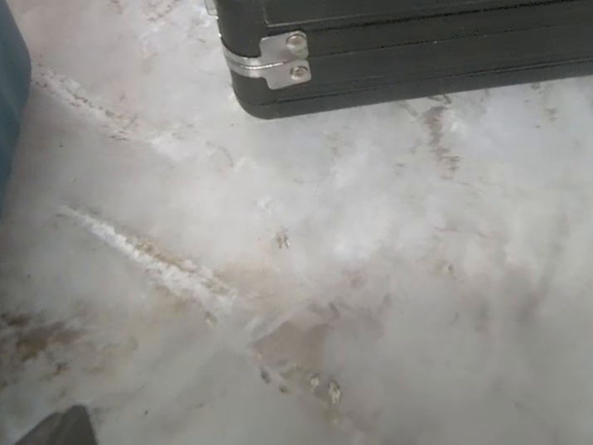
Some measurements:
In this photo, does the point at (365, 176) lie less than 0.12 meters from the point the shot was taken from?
nope
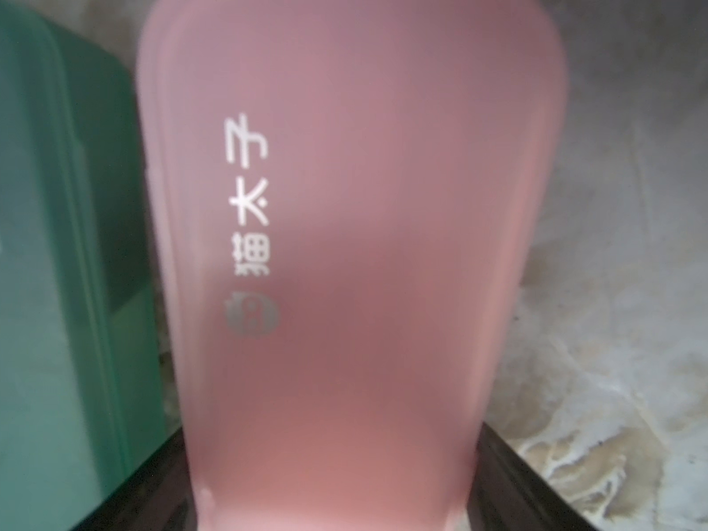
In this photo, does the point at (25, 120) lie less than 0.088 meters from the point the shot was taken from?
yep
